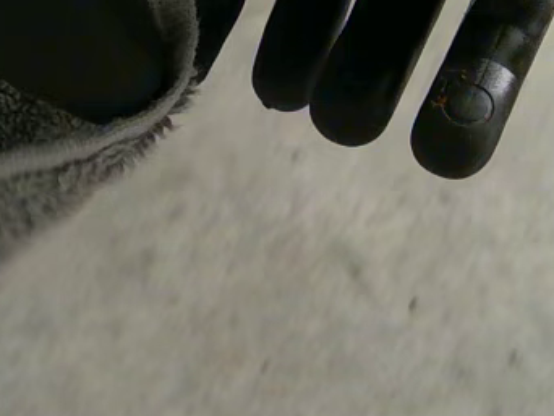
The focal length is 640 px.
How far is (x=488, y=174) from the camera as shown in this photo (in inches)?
26.08

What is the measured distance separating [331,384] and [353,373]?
0.024 meters

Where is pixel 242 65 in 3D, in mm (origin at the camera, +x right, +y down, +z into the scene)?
(-36, -147, 650)

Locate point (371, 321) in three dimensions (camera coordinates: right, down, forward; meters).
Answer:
(0.088, 0.105, 0.611)

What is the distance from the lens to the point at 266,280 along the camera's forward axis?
1.987 feet

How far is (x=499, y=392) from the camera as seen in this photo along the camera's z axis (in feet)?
2.016

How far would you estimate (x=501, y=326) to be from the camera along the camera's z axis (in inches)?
24.77

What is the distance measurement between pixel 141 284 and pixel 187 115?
0.170 m

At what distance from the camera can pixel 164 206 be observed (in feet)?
1.990

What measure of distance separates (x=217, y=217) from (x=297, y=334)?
131 millimetres

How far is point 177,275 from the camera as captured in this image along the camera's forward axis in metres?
0.594

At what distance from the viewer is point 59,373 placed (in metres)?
0.562

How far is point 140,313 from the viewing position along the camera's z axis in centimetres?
58.2

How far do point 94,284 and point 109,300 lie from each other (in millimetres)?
20

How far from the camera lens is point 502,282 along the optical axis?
639 millimetres

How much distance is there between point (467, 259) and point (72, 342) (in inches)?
14.99

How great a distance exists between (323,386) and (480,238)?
21.4 cm

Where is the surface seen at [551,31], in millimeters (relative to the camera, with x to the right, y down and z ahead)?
(309, -199, 712)
